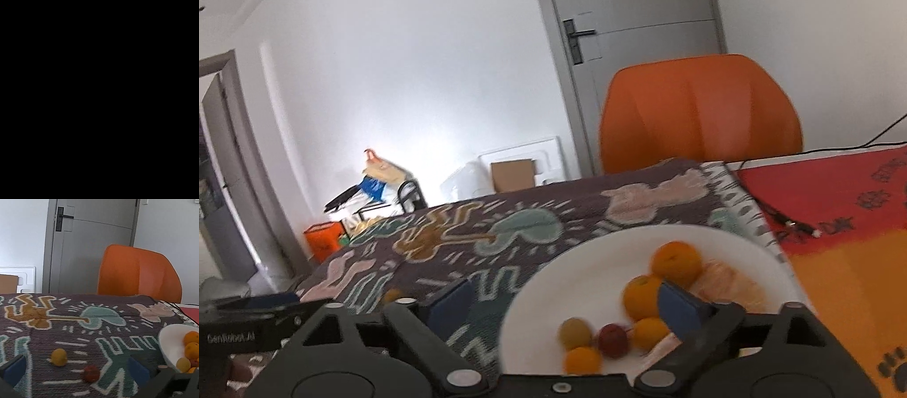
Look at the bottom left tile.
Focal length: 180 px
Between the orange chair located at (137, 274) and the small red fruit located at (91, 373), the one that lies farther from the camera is the orange chair.
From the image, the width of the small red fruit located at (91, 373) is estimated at 2.7 cm.
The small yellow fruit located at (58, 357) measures 2.6 cm across.
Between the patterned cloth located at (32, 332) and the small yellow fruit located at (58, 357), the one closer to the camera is the small yellow fruit.
